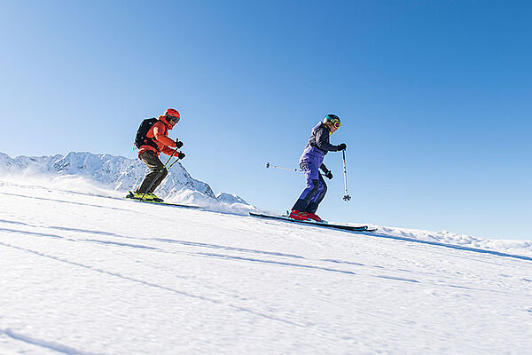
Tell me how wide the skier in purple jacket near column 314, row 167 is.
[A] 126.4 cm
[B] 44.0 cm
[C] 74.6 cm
[B]
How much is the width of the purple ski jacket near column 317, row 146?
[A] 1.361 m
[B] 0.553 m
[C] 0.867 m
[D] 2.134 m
[B]
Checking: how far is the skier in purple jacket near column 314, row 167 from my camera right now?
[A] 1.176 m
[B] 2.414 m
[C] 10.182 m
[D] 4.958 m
[D]
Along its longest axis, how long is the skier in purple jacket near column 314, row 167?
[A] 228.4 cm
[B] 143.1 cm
[B]
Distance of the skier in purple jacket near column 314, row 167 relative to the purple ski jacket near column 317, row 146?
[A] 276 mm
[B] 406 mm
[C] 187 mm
[A]
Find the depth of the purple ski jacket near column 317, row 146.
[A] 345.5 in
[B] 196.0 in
[B]
